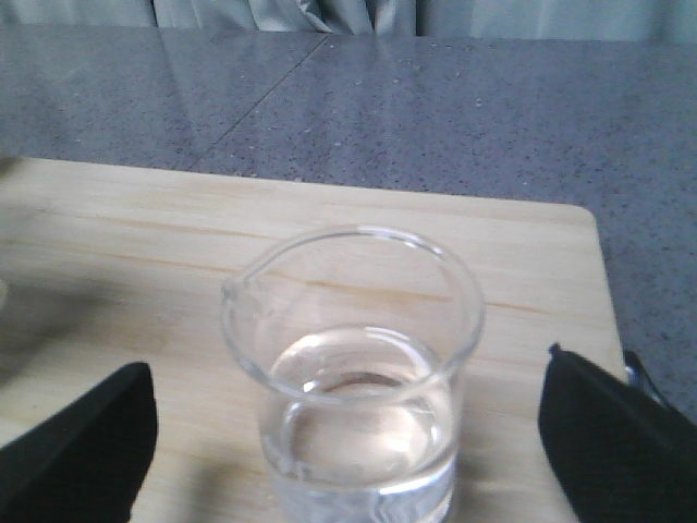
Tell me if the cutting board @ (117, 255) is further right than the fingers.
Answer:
No.
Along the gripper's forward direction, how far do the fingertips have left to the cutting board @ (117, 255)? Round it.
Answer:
Roughly 11 cm ahead of the tips.
